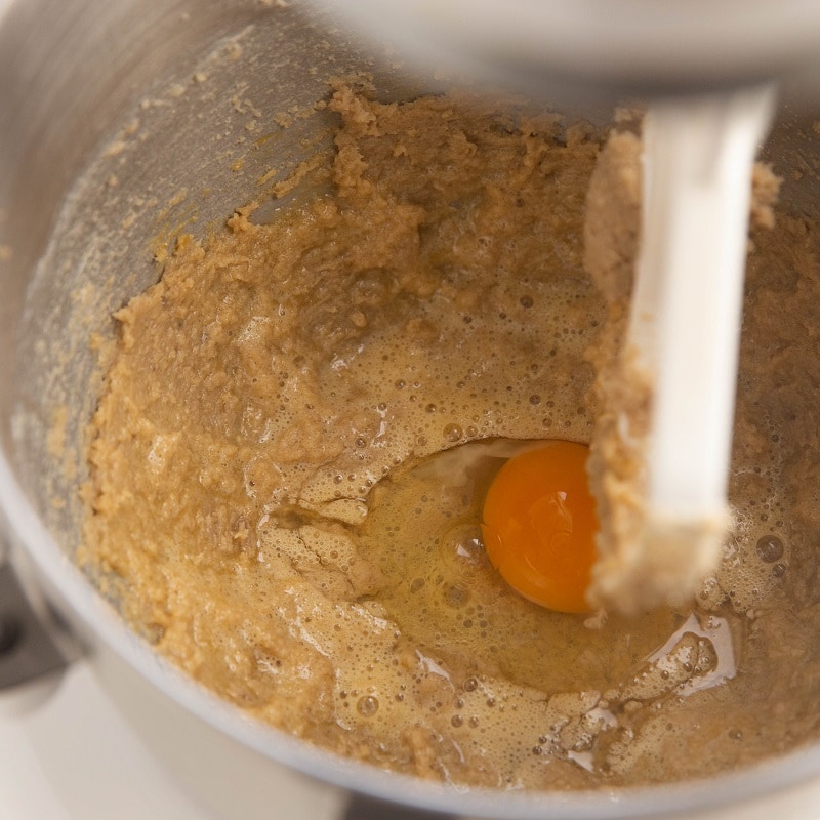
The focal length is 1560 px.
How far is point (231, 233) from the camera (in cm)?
35.2
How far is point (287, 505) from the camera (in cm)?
37.6
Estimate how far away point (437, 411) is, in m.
0.389
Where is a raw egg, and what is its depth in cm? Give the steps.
Pixel: (543, 525)
Edges: (537, 448), (549, 609)
Span in pixels = √((549 − 537)² + (609 − 448)²) = 161 px
Actual span ≈ 3.8 cm
Depth = focal length × actual span / span in pixels = 1560 × 3.8 / 161 = 36.8 cm
